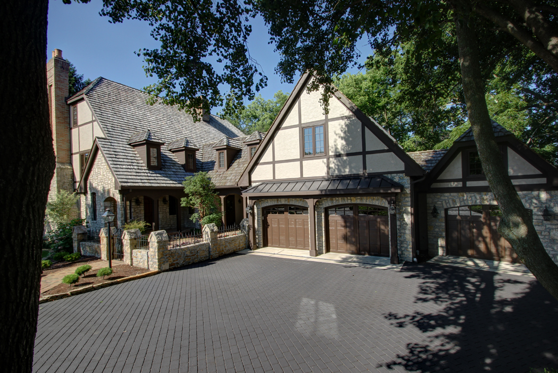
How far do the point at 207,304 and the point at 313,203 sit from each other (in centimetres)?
706

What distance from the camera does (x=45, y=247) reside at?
16812 millimetres

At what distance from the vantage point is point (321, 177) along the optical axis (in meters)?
14.1

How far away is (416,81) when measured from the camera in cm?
1114

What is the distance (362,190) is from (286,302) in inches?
238

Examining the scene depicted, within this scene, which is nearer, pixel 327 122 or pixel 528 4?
pixel 528 4

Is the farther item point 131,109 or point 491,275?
point 131,109

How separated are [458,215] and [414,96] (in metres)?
5.57

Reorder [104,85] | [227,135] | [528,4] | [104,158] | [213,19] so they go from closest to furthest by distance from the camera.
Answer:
[528,4], [213,19], [104,158], [104,85], [227,135]

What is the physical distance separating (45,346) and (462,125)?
25.1 m

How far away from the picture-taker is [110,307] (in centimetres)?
818

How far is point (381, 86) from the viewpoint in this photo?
84.1ft

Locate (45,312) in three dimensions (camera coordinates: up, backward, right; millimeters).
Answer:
(-3450, -7941, -6407)

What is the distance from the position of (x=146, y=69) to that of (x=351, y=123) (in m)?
8.85

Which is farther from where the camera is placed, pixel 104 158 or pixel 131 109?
pixel 131 109

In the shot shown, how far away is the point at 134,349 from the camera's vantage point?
591 centimetres

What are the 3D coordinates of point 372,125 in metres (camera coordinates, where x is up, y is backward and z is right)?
(2.66, -12.56, 4.06)

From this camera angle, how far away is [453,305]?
771 cm

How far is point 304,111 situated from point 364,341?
35.5 feet

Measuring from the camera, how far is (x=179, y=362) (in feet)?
17.8

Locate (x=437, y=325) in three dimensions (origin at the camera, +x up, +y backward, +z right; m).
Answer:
(-3.17, -6.61, 3.62)

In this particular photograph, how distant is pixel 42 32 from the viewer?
2.27m

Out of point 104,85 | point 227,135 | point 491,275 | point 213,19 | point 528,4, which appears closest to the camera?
point 528,4
